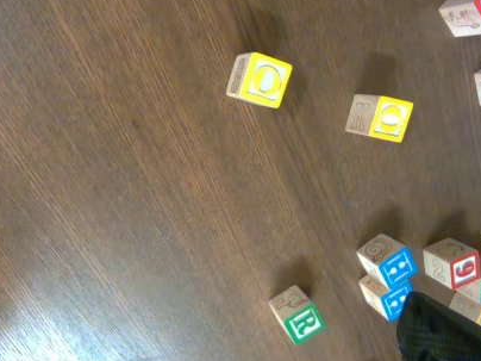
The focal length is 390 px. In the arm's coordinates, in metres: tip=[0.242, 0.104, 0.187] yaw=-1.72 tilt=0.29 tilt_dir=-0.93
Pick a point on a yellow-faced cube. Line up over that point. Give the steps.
Yellow-faced cube: at (260, 75)
Where the gripper would land: (128, 165)
Error right in the picture ≈ 0.086 m
Error up in the picture ≈ 0.065 m
Picture right, in the arm's axes = (cos(yaw), sin(yaw)) = (cos(-1.72), sin(-1.72)) = (-0.149, -0.989)
Picture up, in the arm's axes = (-sin(yaw), cos(yaw)) = (0.989, -0.149)
Move = error right × picture right + error up × picture up = 0.086 × (-0.149, -0.989) + 0.065 × (0.989, -0.149) = (0.051, -0.095) m
Goal = tip + move = (0.242, 0.104) + (0.051, -0.095) = (0.293, 0.009) m
Length of the move = √(0.051² + (-0.095)²) = 0.108 m
Already lined up (within 0.02 m)? 0.108 ≥ 0.02, so no
